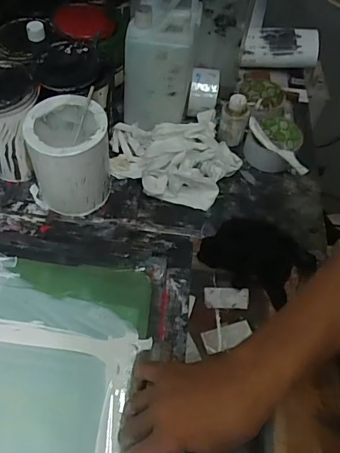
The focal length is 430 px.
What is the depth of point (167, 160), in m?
0.644
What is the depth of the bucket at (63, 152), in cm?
62.0
